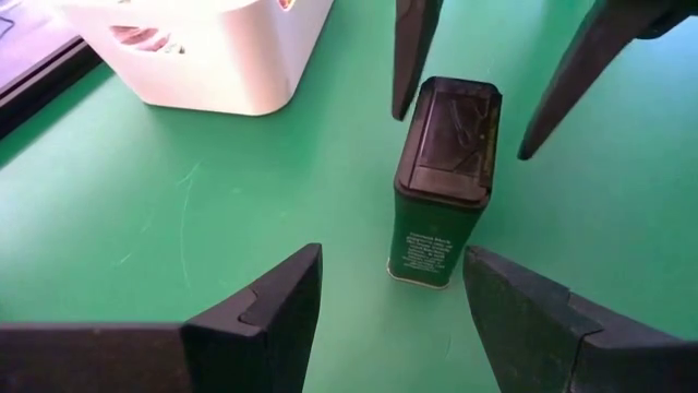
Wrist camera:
Do we move right or left to line up with the white tray near <207, 55>?
left
How much more must the gripper move forward for its fingers to be level with the white tray near <207, 55>?
4.9 inches
